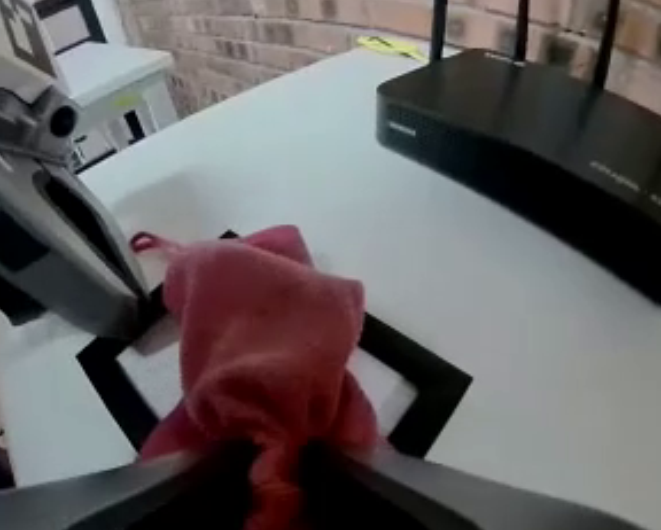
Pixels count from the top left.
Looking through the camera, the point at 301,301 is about 120mm away.
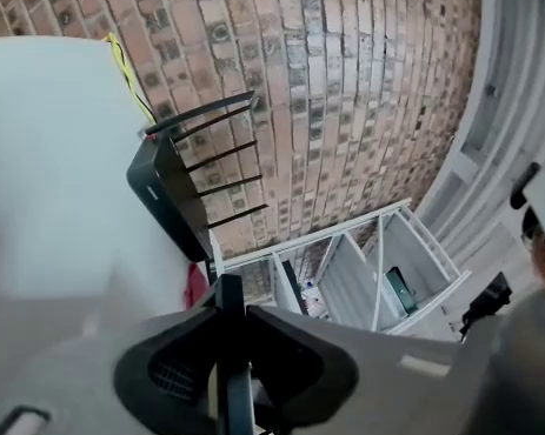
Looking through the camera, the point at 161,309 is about 176mm away.
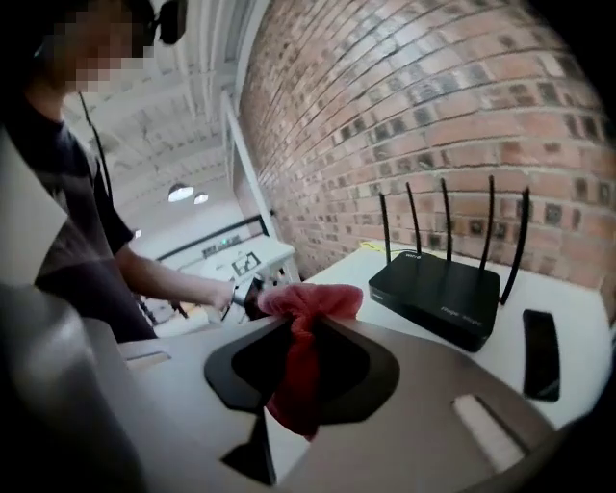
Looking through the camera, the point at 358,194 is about 579mm away.
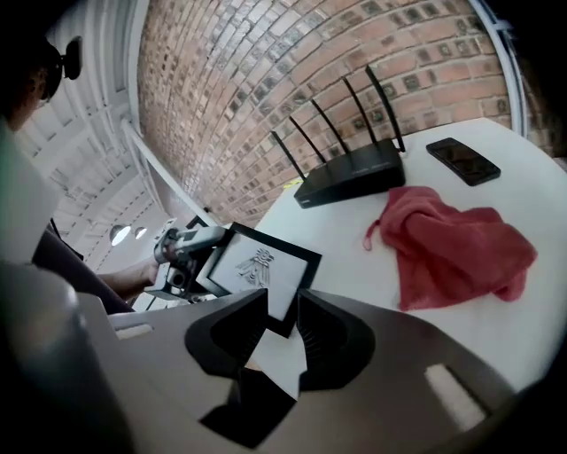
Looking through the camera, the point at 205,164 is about 917mm away.
